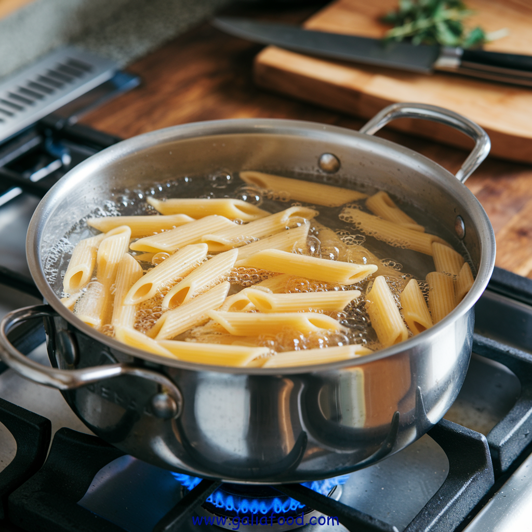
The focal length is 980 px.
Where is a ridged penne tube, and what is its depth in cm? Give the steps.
Location: (309, 266)
Endpoints: (245, 259), (375, 270)
Size in the image = sqrt((375 - 245)^2 + (270 - 259)^2) = 130 px
Actual size ≈ 6.1 cm
Depth = focal length * actual size / size in the image = 980 * 6.1 / 130 = 46.0 cm
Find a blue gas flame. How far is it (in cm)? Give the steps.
Location: (261, 503)
Endpoints: (181, 485), (346, 480)
Size in the image = sqrt((346 - 181)^2 + (485 - 480)^2) = 165 px
Actual size ≈ 7.3 cm
Depth = focal length * actual size / size in the image = 980 * 7.3 / 165 = 43.4 cm
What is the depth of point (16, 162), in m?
0.612
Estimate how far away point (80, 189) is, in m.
0.480
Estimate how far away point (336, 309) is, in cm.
44.6
